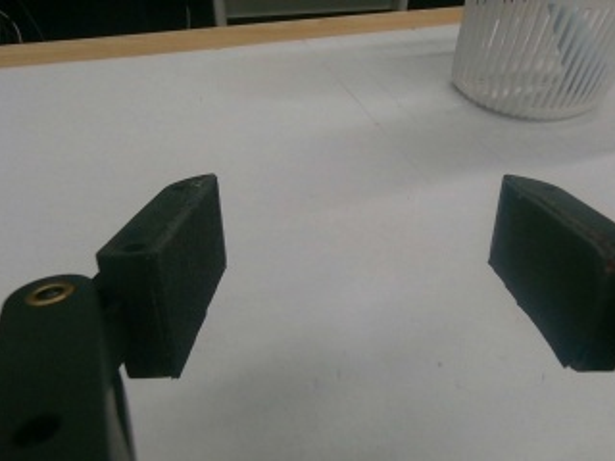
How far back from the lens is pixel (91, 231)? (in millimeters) 216 millimeters
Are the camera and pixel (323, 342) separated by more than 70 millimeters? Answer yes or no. Yes
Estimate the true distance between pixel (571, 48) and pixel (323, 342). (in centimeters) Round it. 25 centimeters
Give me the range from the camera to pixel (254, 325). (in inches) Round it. 7 inches
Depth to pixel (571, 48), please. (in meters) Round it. 0.26 meters
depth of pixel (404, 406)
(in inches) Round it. 6 inches
